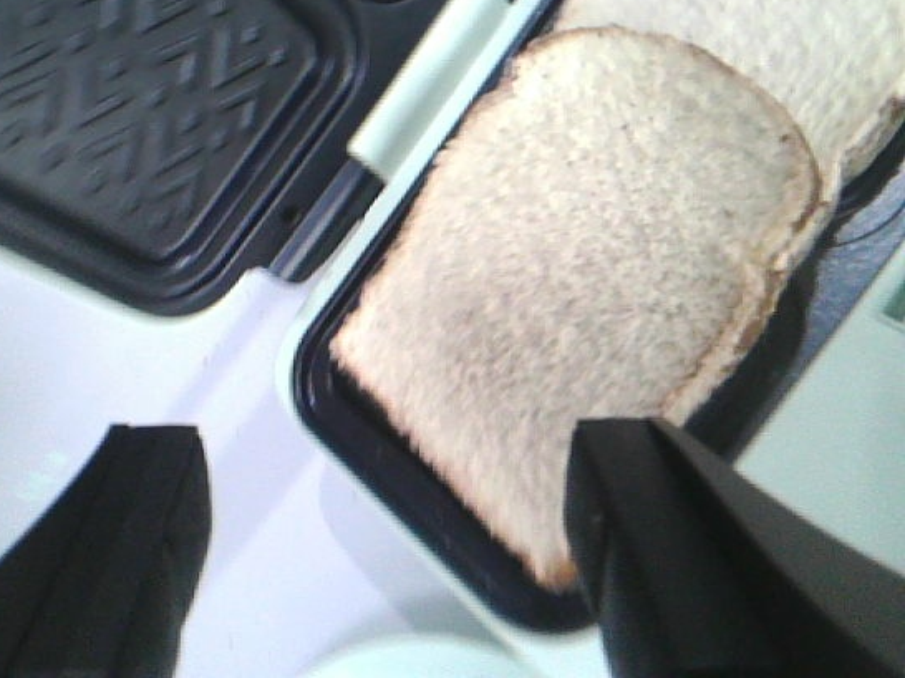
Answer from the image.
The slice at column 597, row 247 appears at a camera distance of 22.6 cm.
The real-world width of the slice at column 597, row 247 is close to 13.6 cm.
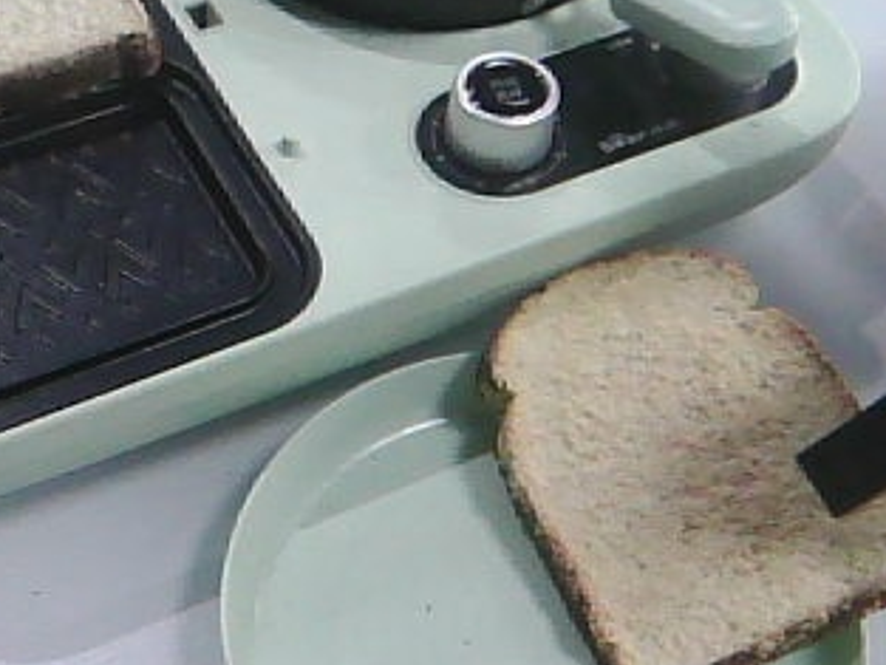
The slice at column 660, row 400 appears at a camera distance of 43.8 cm.
